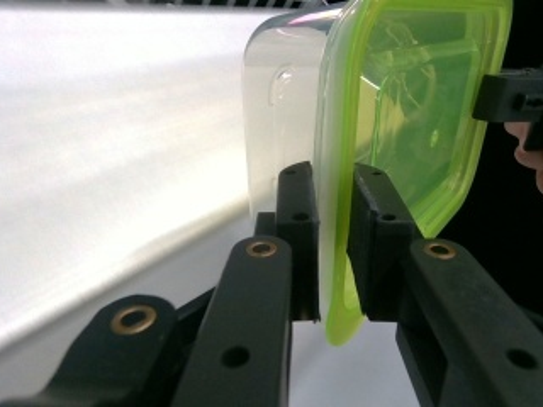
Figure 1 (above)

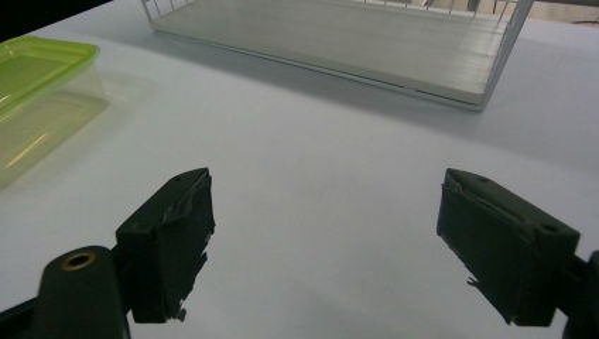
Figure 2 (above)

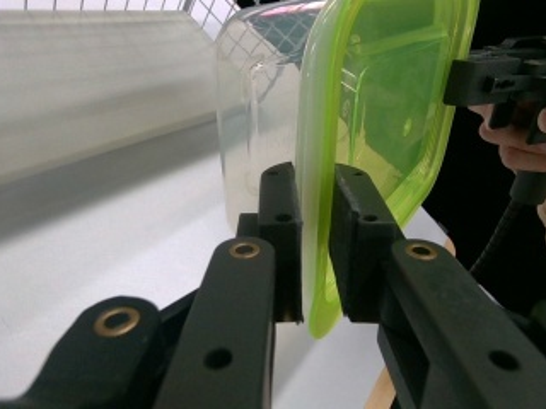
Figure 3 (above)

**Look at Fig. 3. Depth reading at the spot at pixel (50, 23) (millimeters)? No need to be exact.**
339 mm.

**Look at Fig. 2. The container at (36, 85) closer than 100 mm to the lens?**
No.

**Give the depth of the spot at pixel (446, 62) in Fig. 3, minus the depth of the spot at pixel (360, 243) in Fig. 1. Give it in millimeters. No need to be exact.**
98 mm.

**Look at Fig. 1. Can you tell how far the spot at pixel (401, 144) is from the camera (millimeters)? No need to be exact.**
181 mm.

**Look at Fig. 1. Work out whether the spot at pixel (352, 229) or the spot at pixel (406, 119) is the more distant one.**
The spot at pixel (406, 119).

